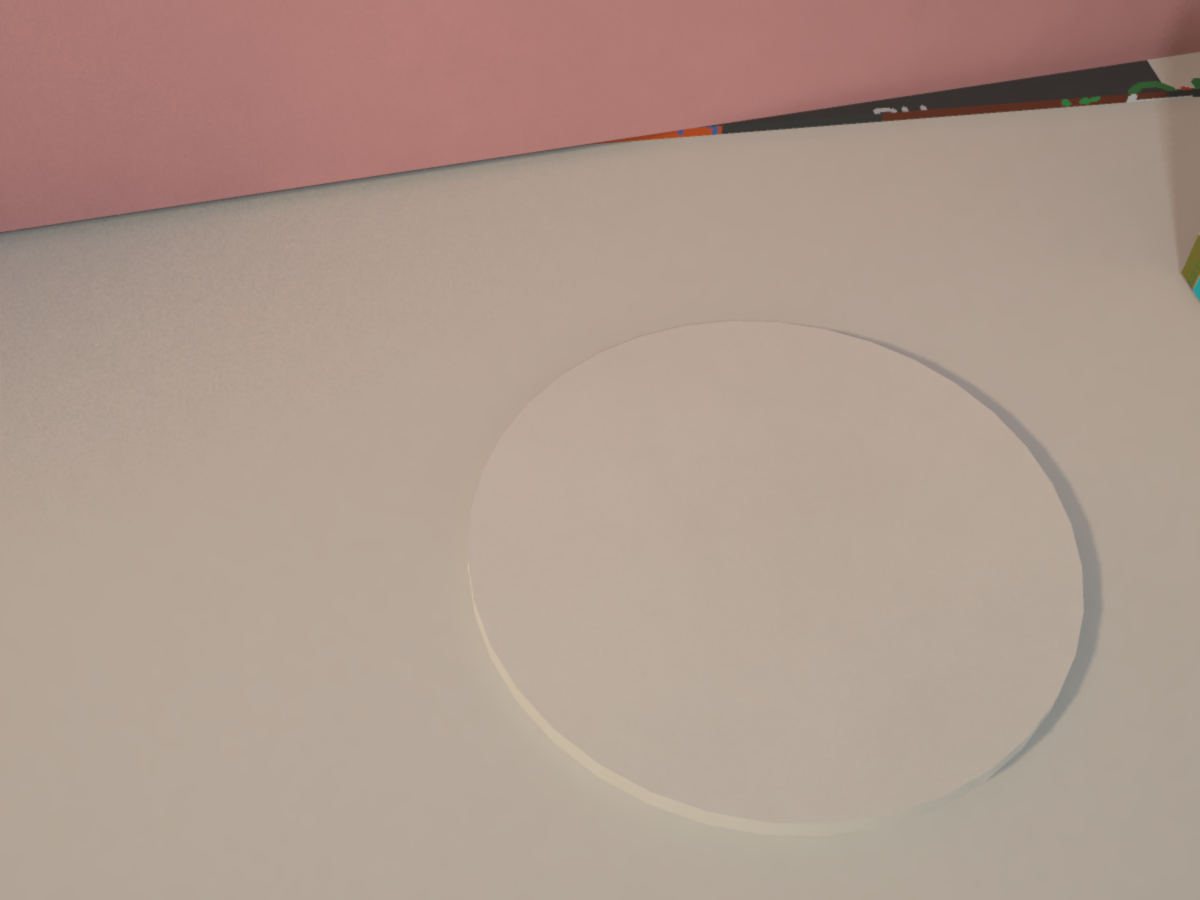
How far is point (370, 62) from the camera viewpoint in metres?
0.28

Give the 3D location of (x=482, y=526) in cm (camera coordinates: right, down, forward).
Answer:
(-1.9, 1.3, 24.3)

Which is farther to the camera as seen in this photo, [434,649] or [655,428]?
[655,428]

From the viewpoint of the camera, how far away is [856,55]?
0.31 m

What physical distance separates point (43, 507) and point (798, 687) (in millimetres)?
128

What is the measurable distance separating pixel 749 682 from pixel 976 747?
0.04 m

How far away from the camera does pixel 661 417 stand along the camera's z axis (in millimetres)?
259

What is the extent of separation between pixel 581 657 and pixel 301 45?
127 mm

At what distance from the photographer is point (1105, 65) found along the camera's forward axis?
1.090 feet

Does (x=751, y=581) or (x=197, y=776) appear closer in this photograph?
(x=197, y=776)

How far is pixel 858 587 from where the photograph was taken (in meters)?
0.24

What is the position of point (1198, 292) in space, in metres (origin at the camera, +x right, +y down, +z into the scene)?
(0.116, -0.031, 0.287)

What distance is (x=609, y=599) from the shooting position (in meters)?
0.23

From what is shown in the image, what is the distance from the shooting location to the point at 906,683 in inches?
8.91

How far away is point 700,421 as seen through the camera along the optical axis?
259 mm

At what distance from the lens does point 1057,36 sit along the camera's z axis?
32.2 cm

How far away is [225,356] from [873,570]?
0.402ft

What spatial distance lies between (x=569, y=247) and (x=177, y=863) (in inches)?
5.50

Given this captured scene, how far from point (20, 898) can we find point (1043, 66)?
262 mm

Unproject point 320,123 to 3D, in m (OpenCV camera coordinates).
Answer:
(-0.054, -0.063, 0.287)
